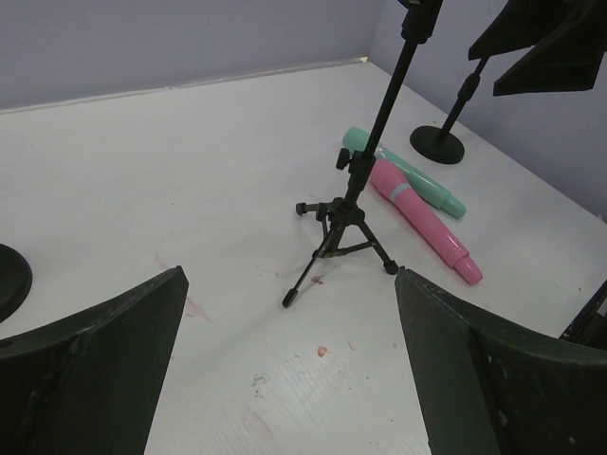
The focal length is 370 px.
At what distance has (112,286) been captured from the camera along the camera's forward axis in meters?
0.399

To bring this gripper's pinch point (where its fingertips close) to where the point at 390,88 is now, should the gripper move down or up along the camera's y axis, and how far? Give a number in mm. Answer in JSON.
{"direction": "up", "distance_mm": 141}

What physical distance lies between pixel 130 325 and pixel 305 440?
289 millimetres

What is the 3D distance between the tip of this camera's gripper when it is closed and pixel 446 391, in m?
0.071

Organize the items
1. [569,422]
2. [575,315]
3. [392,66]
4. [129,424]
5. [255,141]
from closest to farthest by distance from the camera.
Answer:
1. [569,422]
2. [129,424]
3. [575,315]
4. [255,141]
5. [392,66]

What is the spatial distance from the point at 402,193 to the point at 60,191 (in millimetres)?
469

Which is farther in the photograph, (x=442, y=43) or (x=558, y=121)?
(x=442, y=43)

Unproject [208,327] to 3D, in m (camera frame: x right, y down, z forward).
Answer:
(-0.103, 0.101, 0.391)

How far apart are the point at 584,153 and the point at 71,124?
91.2 centimetres

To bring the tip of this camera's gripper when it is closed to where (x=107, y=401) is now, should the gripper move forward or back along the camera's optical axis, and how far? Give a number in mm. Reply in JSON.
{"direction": "back", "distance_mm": 57}

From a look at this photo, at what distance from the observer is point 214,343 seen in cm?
38.0

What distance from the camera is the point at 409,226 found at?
564mm

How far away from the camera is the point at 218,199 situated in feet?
1.702

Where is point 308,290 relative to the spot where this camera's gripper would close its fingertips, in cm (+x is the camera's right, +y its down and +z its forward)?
(1.0, 5.2, 29.9)

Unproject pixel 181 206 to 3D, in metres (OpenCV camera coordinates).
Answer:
(-0.167, -0.035, 0.496)

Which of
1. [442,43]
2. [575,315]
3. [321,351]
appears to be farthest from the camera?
[442,43]

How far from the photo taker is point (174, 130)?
60.3 centimetres

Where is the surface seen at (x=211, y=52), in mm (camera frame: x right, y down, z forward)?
(-182, -347, 712)

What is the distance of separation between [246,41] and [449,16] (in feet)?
1.483

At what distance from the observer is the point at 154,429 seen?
0.317 metres

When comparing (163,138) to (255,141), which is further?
(255,141)

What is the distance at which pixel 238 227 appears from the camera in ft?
1.615

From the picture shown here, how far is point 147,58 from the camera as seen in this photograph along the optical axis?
2.108ft

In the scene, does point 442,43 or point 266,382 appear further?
point 442,43

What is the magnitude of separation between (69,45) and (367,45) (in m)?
0.704

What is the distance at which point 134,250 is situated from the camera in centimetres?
43.4

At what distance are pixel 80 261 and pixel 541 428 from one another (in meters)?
0.455
